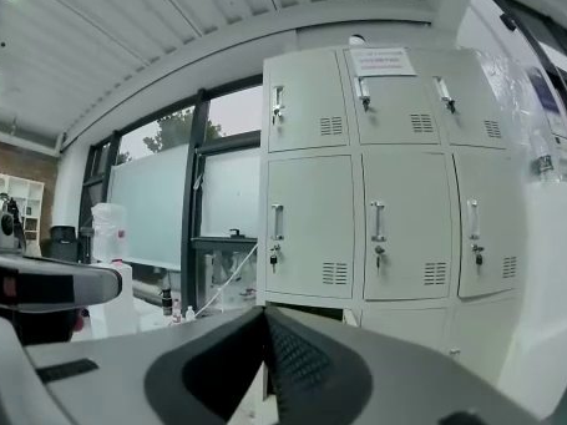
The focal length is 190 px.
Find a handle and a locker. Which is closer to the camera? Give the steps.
Handle: pixel (376, 206), depth: about 48.4 cm
Locker: pixel (309, 192), depth: about 55.6 cm
Compare the depths: 48.4 < 55.6
Answer: handle
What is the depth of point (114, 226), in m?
1.236
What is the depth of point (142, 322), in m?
1.359
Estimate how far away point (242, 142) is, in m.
1.460
